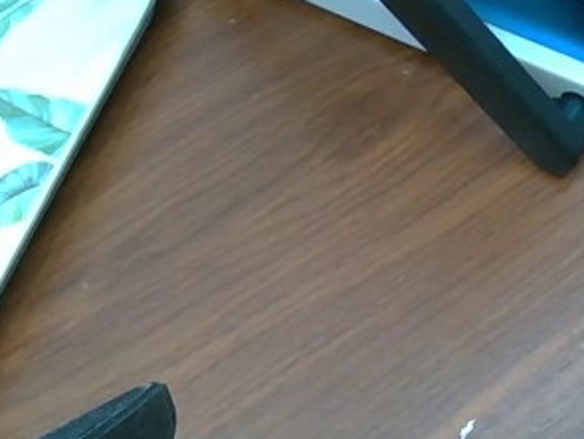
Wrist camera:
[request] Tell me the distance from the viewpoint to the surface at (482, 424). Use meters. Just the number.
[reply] 0.278
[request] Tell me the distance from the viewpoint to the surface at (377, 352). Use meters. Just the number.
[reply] 0.302
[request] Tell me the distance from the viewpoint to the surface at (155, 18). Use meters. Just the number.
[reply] 0.413
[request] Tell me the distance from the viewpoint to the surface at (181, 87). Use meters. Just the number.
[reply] 0.388
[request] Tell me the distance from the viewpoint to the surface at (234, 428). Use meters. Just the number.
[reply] 0.303
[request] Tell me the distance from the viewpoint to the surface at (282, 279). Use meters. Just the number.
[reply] 0.327
